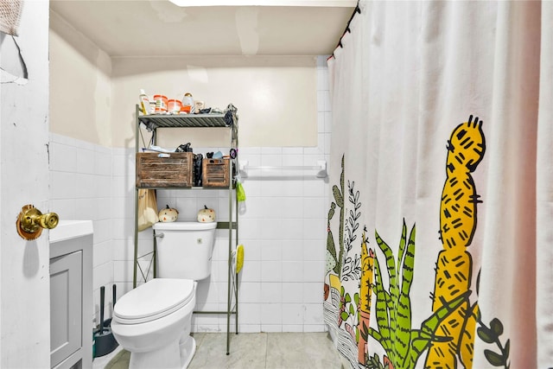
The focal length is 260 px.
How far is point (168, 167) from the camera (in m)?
1.70
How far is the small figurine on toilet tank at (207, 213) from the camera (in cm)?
185.4
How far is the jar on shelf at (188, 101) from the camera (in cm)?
176.7
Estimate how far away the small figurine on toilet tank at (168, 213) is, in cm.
184.6
